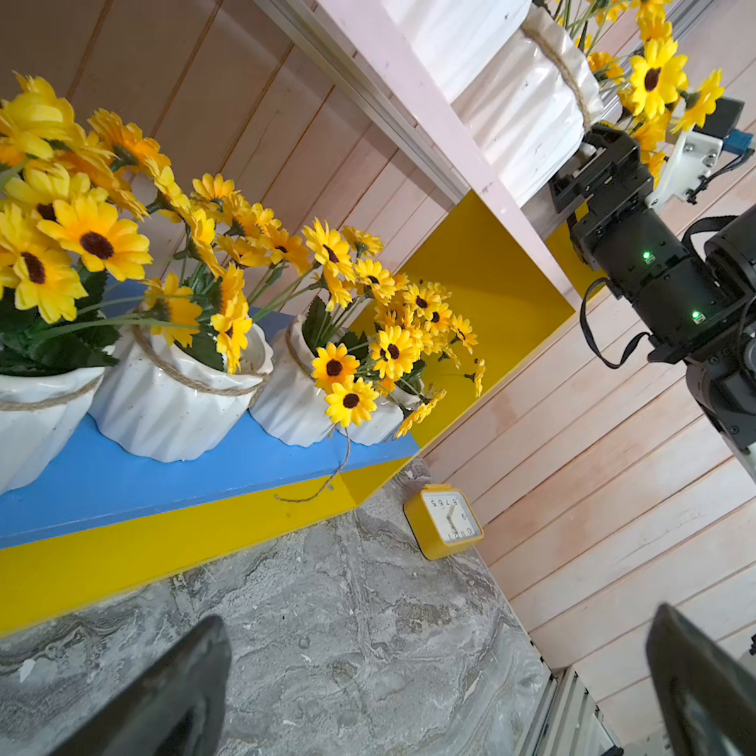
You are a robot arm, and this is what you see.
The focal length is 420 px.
axial distance tip to the twine at pixel (174, 373) ... 15.7 cm
the twine at pixel (174, 373) sideways correction ... left by 15.1 cm
